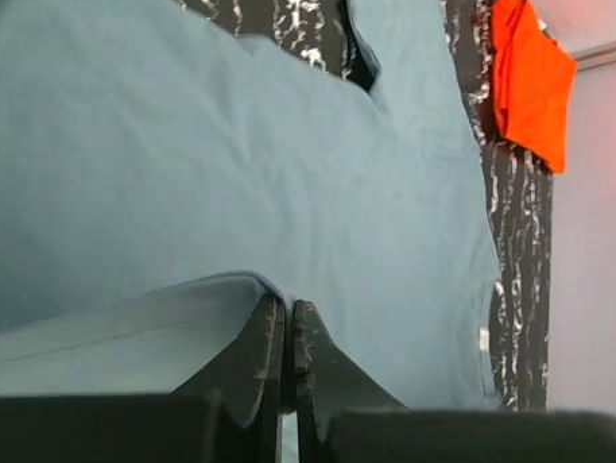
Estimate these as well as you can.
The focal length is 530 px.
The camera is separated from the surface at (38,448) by 32 mm.
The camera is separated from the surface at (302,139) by 469 mm.
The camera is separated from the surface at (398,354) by 550 mm.
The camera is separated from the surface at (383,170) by 552 mm.
